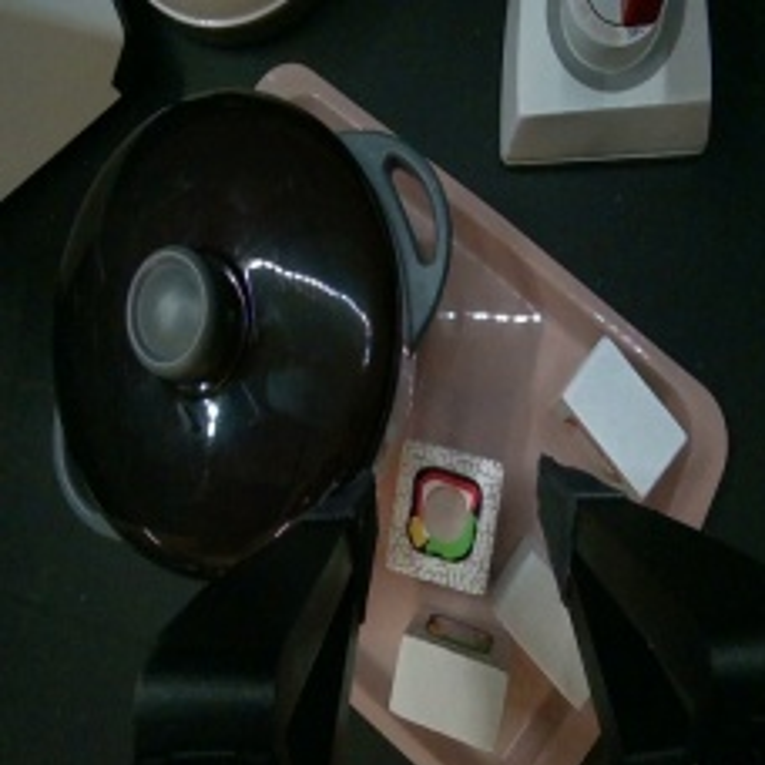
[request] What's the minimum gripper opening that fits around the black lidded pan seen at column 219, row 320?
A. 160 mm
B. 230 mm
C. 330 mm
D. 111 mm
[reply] D.
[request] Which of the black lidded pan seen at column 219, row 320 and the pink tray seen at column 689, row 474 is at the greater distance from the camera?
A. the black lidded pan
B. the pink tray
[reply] B.
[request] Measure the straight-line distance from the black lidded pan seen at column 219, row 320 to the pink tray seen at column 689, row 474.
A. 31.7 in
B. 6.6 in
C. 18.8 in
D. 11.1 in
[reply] B.
